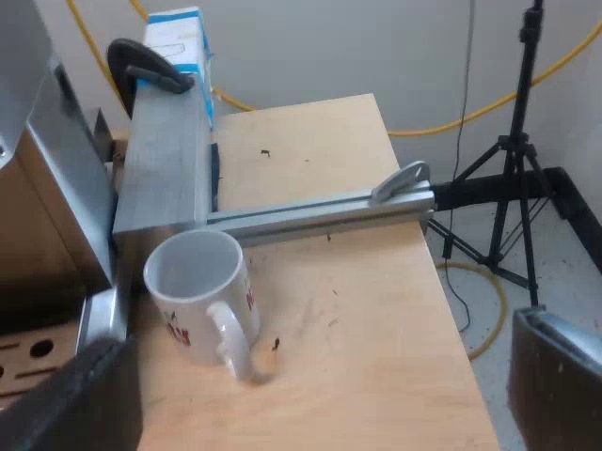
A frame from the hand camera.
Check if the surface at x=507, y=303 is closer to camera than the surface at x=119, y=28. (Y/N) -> N.
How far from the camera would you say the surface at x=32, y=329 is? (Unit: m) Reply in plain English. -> About 0.5 meters.
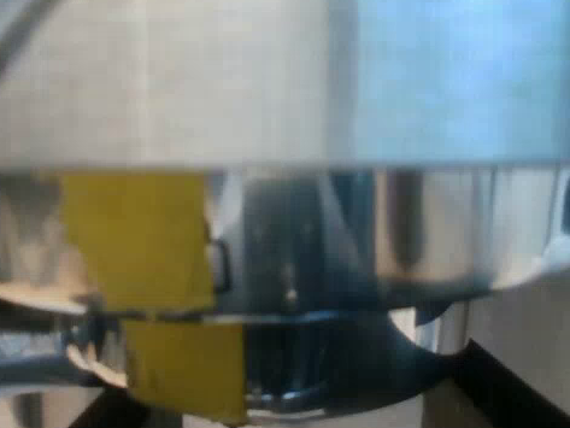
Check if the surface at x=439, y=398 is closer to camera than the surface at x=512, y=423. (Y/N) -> N.
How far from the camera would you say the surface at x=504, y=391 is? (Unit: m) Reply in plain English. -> About 0.1 meters.
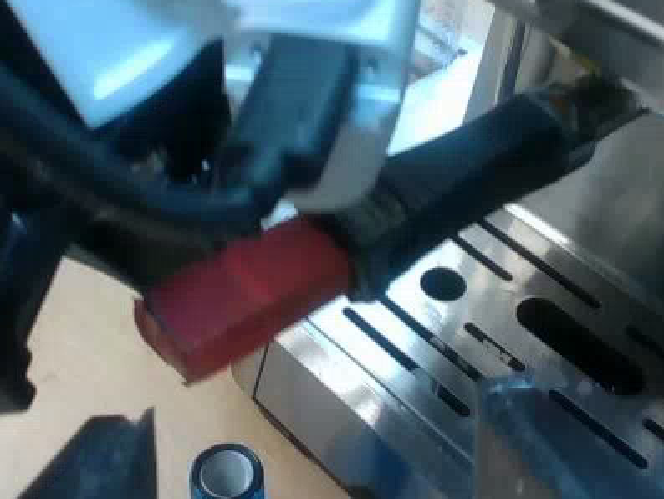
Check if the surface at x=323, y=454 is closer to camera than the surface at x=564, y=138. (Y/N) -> N.
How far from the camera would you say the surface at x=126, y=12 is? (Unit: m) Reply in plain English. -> About 0.2 meters.
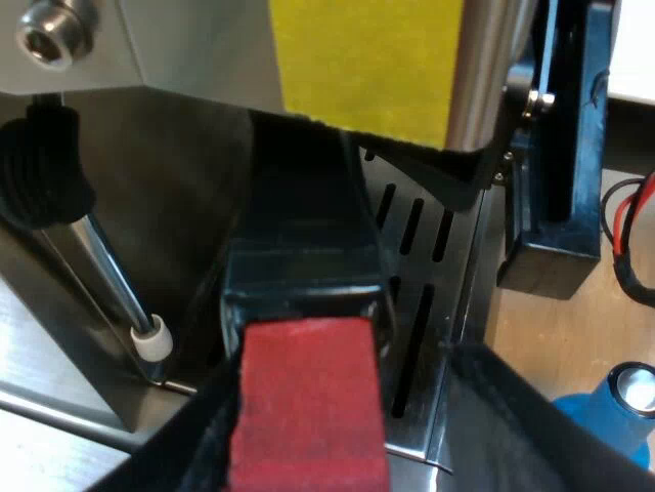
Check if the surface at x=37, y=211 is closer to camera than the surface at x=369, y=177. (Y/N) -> Y.
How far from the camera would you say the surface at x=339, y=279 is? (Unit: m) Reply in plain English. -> About 0.1 meters.
